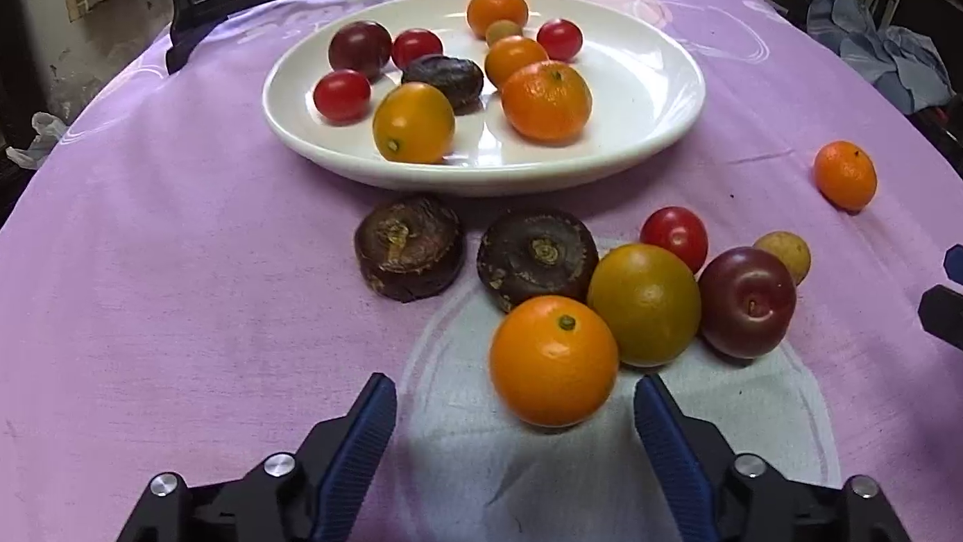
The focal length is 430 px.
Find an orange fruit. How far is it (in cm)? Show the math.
Position in the image: (553, 359)
Endpoints: (505, 317), (601, 406)
Apparent span = √((601 − 505)² + (406 − 317)²) = 131 px
True span ≈ 3.5 cm
Depth = focal length × true span ÷ apparent span = 430 × 3.5 ÷ 131 = 11.5 cm
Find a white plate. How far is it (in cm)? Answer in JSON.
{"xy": [658, 109], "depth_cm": 22.0}
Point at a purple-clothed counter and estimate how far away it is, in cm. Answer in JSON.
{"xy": [172, 248], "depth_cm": 16.2}
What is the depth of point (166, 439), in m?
0.11
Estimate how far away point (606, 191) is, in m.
0.19
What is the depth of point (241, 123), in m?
0.23
